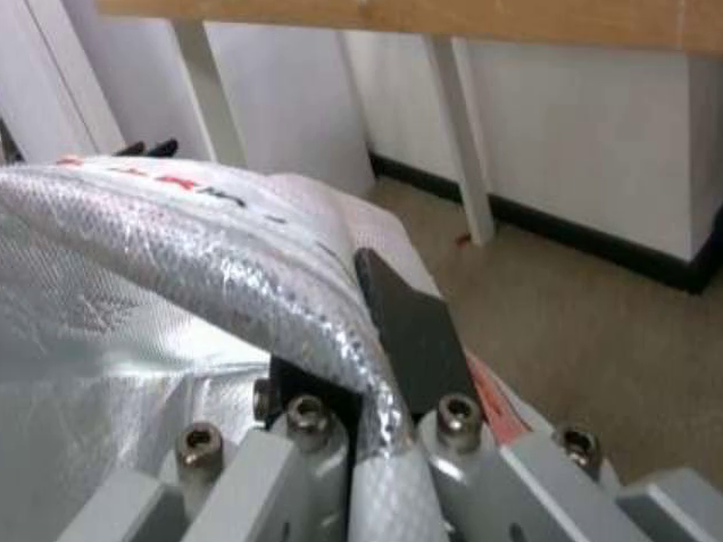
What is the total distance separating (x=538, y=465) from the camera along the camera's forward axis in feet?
0.28

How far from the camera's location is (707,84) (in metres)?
0.91

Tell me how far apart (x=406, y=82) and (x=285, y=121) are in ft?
1.08

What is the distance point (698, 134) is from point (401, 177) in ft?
2.67

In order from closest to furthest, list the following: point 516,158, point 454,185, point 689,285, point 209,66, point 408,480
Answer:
point 408,480, point 209,66, point 689,285, point 516,158, point 454,185

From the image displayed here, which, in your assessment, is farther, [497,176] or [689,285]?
[497,176]

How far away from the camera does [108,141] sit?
1071 mm

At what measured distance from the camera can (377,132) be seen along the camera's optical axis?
63.59 inches

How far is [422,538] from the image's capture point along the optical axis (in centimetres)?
8.8

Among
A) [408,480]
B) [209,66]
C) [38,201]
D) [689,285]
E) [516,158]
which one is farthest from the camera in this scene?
[516,158]

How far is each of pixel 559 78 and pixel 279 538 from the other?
1082 millimetres

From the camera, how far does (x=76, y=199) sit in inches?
4.70

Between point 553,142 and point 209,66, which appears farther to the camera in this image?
point 553,142

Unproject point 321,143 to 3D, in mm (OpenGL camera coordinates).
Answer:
(-117, 271, -1559)

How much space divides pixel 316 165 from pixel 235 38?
0.36m

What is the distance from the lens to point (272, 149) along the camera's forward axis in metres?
1.47

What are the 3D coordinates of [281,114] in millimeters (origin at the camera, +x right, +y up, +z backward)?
(-217, 315, -1460)

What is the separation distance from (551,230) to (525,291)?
0.445 feet

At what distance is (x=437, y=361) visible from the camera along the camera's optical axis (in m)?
0.12

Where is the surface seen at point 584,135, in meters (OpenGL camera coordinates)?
(0.414, 0.190, -1.072)

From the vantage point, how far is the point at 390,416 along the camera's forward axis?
0.10 metres

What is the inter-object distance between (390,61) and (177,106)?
1.781 ft

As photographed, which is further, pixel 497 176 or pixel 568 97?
pixel 497 176
